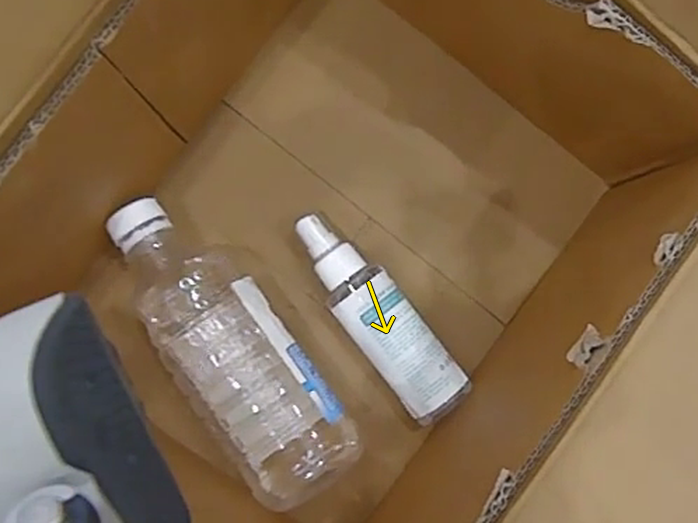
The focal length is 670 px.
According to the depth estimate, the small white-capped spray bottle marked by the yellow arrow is 38.6 cm from the camera.
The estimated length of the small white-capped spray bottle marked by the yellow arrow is 14.1 cm.
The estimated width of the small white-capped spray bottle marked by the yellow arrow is 4.0 cm.
